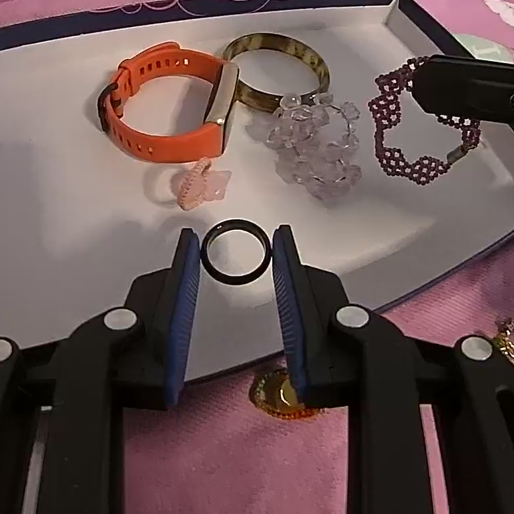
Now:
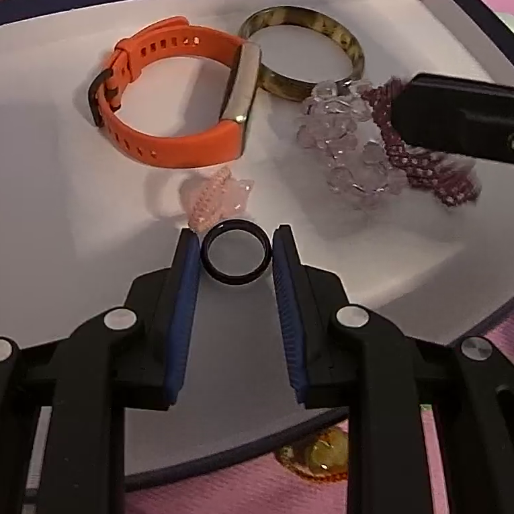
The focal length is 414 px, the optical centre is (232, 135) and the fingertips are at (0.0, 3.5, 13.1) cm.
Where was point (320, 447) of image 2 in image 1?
[287, 387]
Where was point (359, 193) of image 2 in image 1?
[319, 183]
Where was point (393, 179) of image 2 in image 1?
[349, 173]
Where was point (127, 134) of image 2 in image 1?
[130, 134]
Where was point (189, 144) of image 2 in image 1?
[179, 141]
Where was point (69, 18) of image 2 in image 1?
[79, 41]
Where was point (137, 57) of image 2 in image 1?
[137, 75]
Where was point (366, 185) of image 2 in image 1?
[325, 177]
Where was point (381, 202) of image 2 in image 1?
[340, 191]
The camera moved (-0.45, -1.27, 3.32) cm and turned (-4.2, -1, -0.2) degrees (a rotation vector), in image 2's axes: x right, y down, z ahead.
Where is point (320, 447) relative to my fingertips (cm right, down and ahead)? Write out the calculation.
Same point in image 1: (287, 387)
Lens distortion: too large to triangulate
Estimated depth ≈ 8.8 cm
Right of the camera ≈ 2.4 cm
Down from the camera ≈ 8.6 cm
Offset = (right, down, depth) - fingertips = (2.4, 8.6, 8.8) - (0.0, 3.5, 13.1) = (2.4, 5.1, -4.3) cm
Is that point where the fingertips would close? no
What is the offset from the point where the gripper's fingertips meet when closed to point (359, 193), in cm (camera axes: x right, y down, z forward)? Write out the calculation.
Same point in image 1: (319, 183)
Lens distortion: small
Without the rotation = (319, 183) rotated by (4.2, 1, 0.2) degrees = (326, 153)
Parallax in y = 153 - 193 = -40 px
Pixels from centre = 153 - 135 = 18 px
Depth = (focal length × move down - pixels from centre × move ahead) / parallax = (414 × (-1.27) - 18 × 3.32) / (-40) = (-525.78 - 59.76) / (-40) = -585.54 / (-40) = 14.6 cm
Right of the camera ≈ 4.7 cm
Down from the camera ≈ 2.1 cm
Offset = (right, down, depth) - fingertips = (4.7, 2.1, 14.6) - (0.0, 3.5, 13.1) = (4.7, -1.4, 1.5) cm
Is that point where the fingertips would close? no
